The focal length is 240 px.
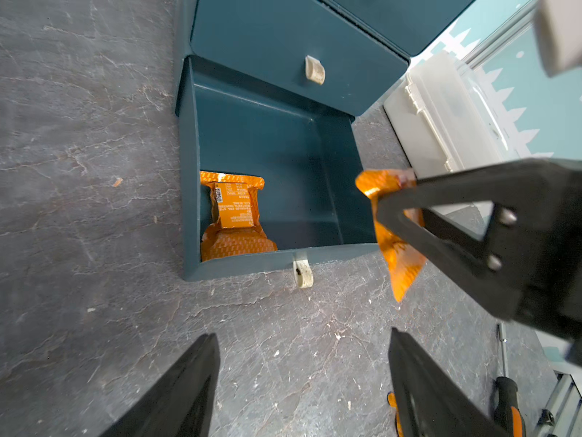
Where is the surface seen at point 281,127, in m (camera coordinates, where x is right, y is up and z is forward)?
(-0.011, 0.111, 0.315)

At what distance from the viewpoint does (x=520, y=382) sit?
0.401 meters

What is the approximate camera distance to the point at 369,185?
148 millimetres

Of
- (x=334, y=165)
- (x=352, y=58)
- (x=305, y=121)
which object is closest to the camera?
(x=352, y=58)

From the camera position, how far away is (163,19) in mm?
284

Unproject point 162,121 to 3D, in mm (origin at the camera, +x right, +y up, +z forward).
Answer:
(-123, 88, 239)

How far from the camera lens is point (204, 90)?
270 mm

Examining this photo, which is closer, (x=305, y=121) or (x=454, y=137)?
(x=305, y=121)

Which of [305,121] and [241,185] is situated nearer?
[241,185]

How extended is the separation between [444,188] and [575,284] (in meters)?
0.058

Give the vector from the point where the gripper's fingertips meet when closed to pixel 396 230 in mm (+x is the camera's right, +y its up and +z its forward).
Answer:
(60, 42, 47)

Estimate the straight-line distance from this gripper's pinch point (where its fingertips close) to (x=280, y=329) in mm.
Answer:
137

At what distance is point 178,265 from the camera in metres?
0.202

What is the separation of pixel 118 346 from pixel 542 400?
2.139ft

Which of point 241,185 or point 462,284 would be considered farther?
point 241,185

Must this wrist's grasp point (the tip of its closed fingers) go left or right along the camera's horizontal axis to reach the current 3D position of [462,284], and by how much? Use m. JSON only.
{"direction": "right", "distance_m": 0.084}

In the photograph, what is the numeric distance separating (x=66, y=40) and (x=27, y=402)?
0.258 metres

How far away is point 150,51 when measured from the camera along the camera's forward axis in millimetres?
260

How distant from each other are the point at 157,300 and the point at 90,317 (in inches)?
1.51

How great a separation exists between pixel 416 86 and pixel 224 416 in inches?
20.85

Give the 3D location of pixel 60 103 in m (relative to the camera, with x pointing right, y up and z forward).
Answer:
(-0.184, 0.086, 0.199)

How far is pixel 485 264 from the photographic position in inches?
4.50

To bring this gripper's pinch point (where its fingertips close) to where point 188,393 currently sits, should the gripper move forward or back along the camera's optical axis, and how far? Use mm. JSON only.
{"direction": "back", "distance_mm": 17}

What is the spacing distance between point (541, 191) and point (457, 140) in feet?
1.246

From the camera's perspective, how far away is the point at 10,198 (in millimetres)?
165

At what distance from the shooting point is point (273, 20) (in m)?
0.169

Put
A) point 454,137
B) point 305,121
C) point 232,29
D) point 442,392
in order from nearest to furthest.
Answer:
point 442,392 → point 232,29 → point 305,121 → point 454,137
